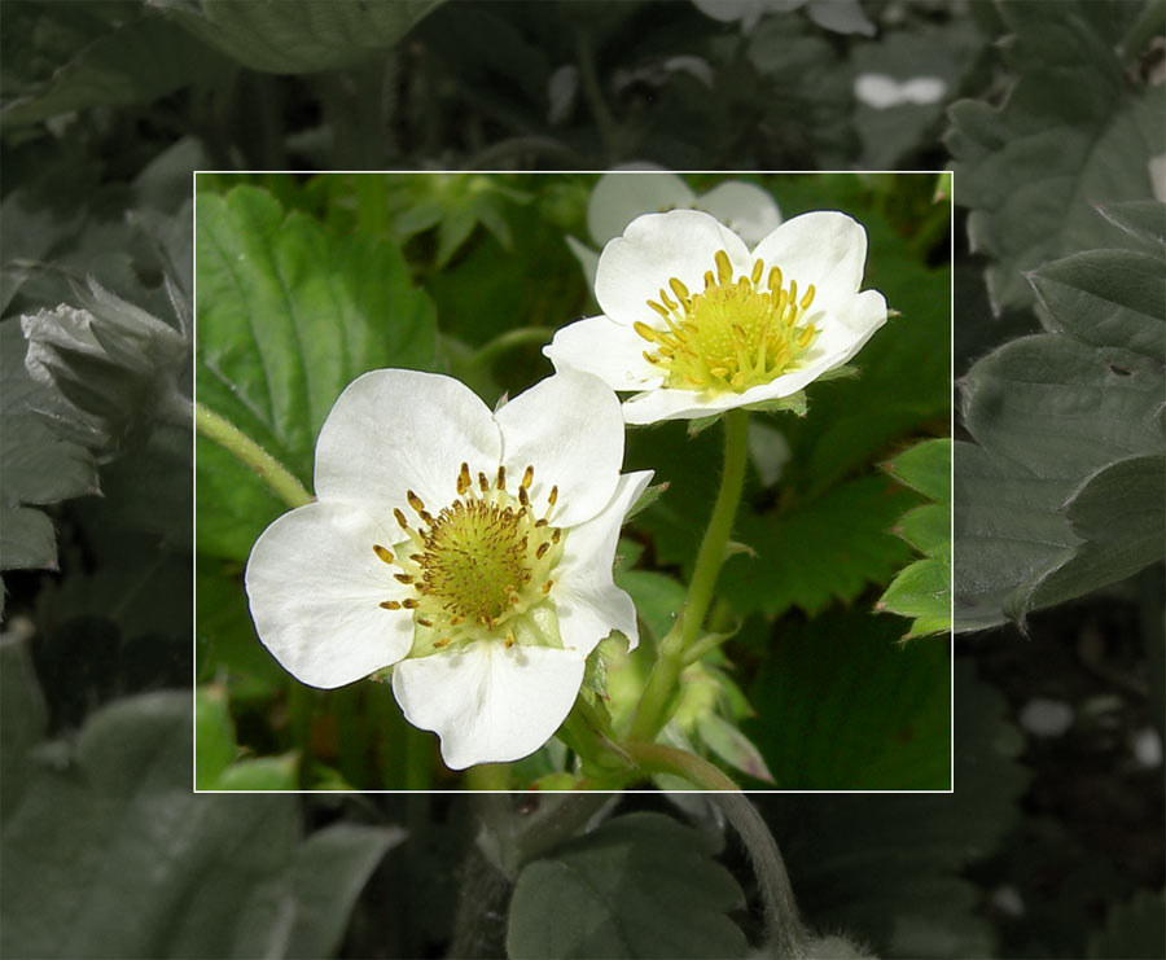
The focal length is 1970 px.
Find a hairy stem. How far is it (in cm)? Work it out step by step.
Location: (698, 583)
Opposite edges: (647, 739), (748, 415)
Span in the image = sqrt((748 - 647)^2 + (739 - 415)^2) = 339 px
True span: about 2.5 cm
Depth = focal length * true span / span in the image = 1970 * 2.5 / 339 = 14.5 cm
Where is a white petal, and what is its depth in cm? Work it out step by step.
Location: (489, 698)
Opposite edges: (400, 705), (578, 692)
Span in the image = sqrt((578 - 400)^2 + (705 - 692)^2) = 178 px
True span: about 1.2 cm
Depth = focal length * true span / span in the image = 1970 * 1.2 / 178 = 13.3 cm
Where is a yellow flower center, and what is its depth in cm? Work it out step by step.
Location: (476, 562)
Opposite edges: (412, 654), (533, 467)
Span in the image = sqrt((533 - 412)^2 + (654 - 467)^2) = 223 px
True span: about 1.6 cm
Depth = focal length * true span / span in the image = 1970 * 1.6 / 223 = 14.1 cm
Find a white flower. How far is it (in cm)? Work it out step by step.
Location: (456, 556)
Opposite edges: (340, 684), (600, 385)
Span in the image = sqrt((600 - 340)^2 + (684 - 385)^2) = 396 px
True span: about 2.8 cm
Depth = focal length * true span / span in the image = 1970 * 2.8 / 396 = 13.9 cm
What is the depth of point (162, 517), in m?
0.166
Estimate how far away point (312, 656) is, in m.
0.138
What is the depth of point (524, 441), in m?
0.142
